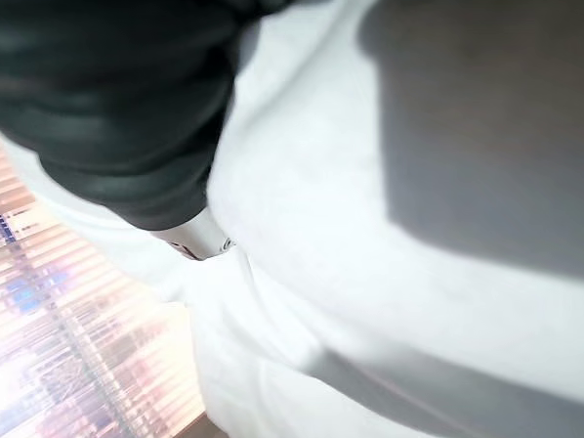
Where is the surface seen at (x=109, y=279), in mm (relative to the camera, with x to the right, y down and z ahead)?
(-543, 179, 879)

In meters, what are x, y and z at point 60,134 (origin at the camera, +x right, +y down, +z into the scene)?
(-0.051, -0.019, 0.066)

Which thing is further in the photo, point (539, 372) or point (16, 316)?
point (16, 316)

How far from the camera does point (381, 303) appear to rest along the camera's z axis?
0.078 meters

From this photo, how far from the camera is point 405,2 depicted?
0.077 m

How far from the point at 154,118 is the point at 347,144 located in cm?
4.4

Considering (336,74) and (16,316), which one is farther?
(16,316)

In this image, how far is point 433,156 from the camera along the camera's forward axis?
0.217 feet

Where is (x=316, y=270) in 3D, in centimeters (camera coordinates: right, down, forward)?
(0.7, 1.4, 8.2)

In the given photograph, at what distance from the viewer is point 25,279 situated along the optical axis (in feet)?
2.536

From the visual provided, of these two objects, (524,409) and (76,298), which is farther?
(76,298)

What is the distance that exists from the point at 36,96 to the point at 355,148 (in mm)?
66

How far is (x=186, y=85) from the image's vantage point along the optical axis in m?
0.071

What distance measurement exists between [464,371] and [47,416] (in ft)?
3.474

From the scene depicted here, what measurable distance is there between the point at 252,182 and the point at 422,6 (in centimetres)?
5.9

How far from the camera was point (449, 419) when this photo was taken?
98 mm

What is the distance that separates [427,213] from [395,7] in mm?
49

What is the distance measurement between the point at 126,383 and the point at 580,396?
1050 mm

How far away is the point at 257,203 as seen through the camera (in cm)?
8.4

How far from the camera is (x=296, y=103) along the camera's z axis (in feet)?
0.240

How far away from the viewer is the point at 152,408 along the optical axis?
2.861ft
